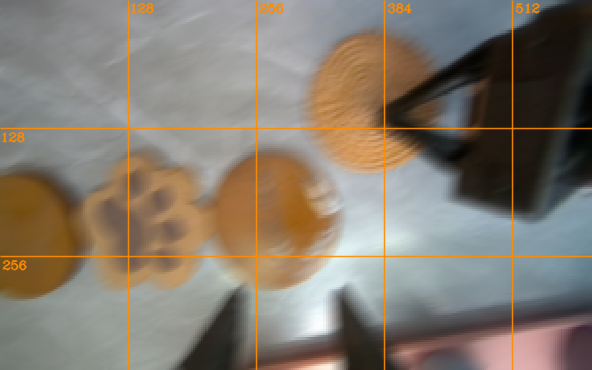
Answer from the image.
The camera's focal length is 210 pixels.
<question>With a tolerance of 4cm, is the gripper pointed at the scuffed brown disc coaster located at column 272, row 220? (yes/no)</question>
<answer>yes</answer>
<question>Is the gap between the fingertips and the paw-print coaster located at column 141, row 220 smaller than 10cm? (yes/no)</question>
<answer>no</answer>
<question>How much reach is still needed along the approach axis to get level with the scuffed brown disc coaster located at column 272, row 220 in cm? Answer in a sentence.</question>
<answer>The gripper's remaining advance to be level with the scuffed brown disc coaster located at column 272, row 220 is 8.3cm.</answer>
